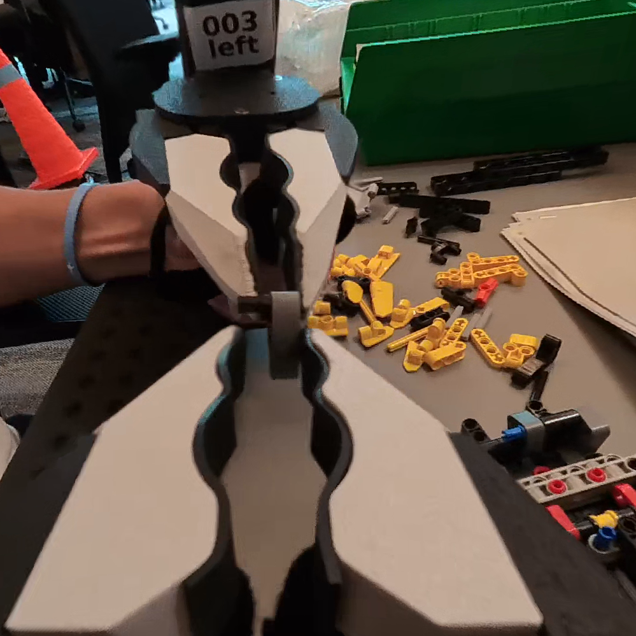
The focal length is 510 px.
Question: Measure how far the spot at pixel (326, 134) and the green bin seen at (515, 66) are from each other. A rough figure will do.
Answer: 0.31 m

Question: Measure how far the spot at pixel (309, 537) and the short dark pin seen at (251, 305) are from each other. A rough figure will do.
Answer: 0.11 m

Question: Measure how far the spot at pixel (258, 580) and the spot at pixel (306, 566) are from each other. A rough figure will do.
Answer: 0.02 m

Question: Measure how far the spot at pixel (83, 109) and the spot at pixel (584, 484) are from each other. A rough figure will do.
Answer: 3.79 m

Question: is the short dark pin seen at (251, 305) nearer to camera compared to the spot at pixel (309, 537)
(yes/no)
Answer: yes

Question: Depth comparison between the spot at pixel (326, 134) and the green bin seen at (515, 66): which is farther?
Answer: the green bin seen at (515, 66)

